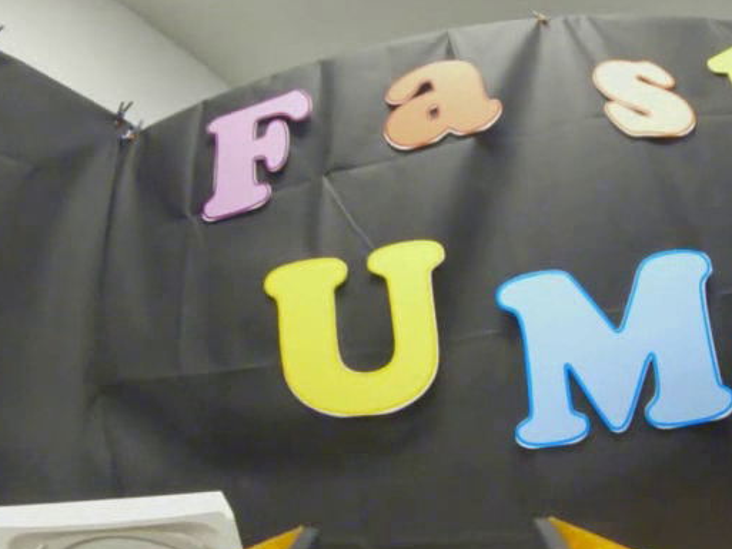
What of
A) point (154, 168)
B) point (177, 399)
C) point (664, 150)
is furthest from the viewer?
point (154, 168)

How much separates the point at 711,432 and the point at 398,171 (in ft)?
2.546

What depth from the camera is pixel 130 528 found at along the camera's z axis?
314mm

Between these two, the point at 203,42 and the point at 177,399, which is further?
the point at 203,42

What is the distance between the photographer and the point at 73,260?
3.201 feet

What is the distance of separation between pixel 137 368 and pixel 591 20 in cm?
136.5

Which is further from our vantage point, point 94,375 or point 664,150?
point 94,375

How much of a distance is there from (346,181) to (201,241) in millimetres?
360

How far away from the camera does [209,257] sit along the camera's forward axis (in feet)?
3.184

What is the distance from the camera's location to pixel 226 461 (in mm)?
808

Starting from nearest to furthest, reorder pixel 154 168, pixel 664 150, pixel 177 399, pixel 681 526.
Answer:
1. pixel 681 526
2. pixel 664 150
3. pixel 177 399
4. pixel 154 168

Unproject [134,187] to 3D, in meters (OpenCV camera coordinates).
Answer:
(-0.645, -0.293, 1.144)

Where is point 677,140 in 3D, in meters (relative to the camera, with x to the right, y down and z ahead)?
(0.550, -0.304, 0.661)

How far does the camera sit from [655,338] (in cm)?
59.6

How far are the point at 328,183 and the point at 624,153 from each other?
58.0cm

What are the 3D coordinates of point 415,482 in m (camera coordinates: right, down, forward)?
(0.079, 0.396, 0.689)

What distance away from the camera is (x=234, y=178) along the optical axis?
3.378ft

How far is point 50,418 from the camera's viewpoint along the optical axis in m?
0.773

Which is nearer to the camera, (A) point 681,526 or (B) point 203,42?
(A) point 681,526

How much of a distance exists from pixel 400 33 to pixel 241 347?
219.2 cm

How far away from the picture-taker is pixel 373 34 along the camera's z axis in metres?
2.225

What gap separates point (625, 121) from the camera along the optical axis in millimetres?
707

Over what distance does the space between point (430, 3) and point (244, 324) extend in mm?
2108
